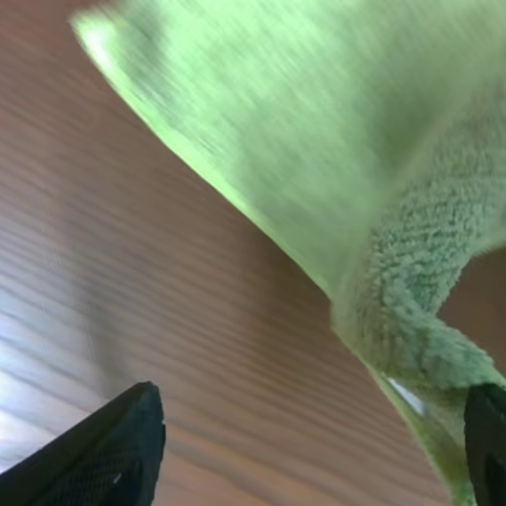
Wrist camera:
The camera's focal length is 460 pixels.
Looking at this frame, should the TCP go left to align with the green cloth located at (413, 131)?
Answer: no
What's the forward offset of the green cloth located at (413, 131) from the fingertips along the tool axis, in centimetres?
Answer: 14.1
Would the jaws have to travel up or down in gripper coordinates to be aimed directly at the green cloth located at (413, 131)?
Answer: up
